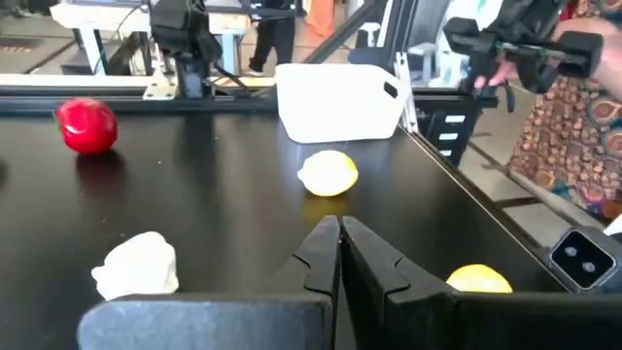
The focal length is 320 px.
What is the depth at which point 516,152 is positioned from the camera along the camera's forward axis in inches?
81.75

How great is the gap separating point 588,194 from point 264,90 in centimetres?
197.3

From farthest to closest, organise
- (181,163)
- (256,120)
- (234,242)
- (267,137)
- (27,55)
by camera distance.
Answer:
(27,55), (256,120), (267,137), (181,163), (234,242)

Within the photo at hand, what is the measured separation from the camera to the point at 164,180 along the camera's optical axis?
14.47 inches

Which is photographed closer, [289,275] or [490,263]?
[289,275]

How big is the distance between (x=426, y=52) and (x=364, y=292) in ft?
8.108

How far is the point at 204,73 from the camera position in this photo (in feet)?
1.714

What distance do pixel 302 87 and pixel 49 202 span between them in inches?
14.77

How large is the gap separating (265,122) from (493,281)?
394 mm

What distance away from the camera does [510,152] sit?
2386 mm

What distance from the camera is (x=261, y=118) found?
0.531 meters

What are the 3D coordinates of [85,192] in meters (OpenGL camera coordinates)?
(-0.247, -0.015, -0.338)

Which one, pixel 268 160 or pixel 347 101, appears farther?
pixel 347 101

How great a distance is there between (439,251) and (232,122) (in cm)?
36.2

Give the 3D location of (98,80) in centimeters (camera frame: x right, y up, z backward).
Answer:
(-40.2, 18.3, -58.5)

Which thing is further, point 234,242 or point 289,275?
point 234,242

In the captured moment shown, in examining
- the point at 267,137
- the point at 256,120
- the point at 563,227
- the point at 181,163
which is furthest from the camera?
the point at 563,227

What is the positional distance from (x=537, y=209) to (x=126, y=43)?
8.597 feet

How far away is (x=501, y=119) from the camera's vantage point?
2964 millimetres

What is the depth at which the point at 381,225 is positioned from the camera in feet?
1.116

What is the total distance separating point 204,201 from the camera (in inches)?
13.50

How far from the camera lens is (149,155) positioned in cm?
40.9

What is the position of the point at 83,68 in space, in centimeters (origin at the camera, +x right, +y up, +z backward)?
(-122.8, 58.3, -166.3)
